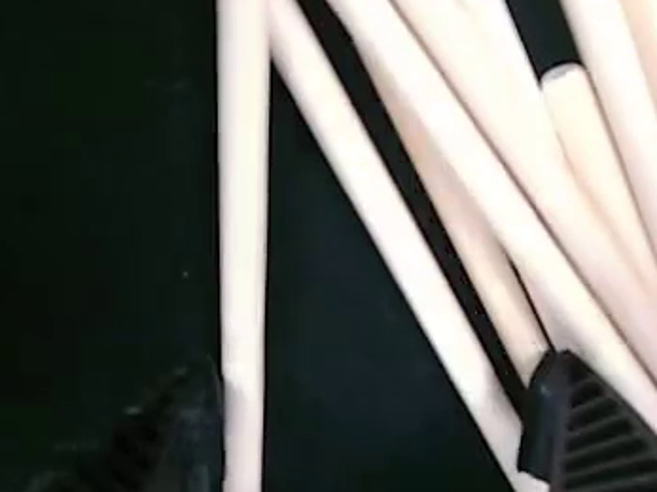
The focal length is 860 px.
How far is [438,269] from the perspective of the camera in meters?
0.120

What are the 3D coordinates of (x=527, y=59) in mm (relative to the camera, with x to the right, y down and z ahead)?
(25, -24, 111)

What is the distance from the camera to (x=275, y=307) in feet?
0.400

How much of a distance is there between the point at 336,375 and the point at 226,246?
2.7 centimetres

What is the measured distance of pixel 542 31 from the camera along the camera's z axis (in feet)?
0.361

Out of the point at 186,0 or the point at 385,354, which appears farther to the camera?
the point at 385,354

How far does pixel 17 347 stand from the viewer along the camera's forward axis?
0.123 m

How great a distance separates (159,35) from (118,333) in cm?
4.3

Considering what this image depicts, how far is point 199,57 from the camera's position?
0.352 ft

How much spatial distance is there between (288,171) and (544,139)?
0.034 meters

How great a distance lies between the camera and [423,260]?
0.119m

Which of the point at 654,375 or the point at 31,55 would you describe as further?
the point at 654,375

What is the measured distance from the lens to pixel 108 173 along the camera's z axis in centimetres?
11.3

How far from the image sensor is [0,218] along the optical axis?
11.4 cm

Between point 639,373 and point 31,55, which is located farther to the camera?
point 639,373

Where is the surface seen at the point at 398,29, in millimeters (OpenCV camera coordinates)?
(8, -26, 106)

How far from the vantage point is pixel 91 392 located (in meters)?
0.127

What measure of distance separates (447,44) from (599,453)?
0.052 metres

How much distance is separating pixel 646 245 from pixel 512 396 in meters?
0.030

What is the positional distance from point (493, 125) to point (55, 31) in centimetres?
5.6

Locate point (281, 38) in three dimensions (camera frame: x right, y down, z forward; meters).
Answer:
(-0.006, -0.025, 0.106)
